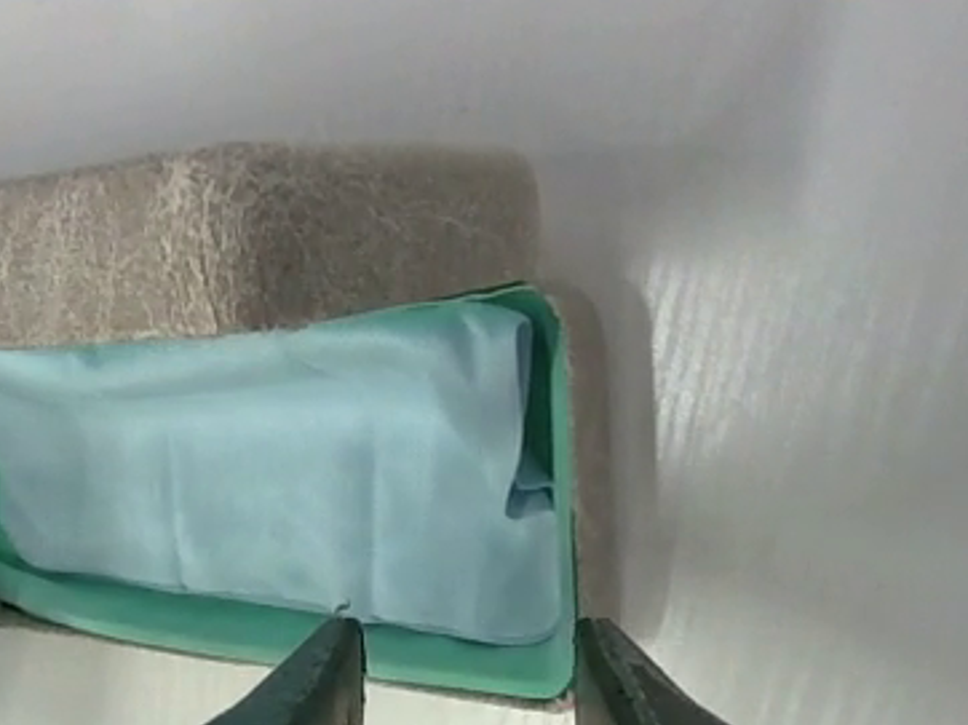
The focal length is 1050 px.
[request] For this image, determine the depth of the light blue cloth near (335, 464). (in cm)
[reply] 19.3
[request] Should the end effector go left or right so it's aligned with the light blue cloth near (335, 464)?
[reply] left
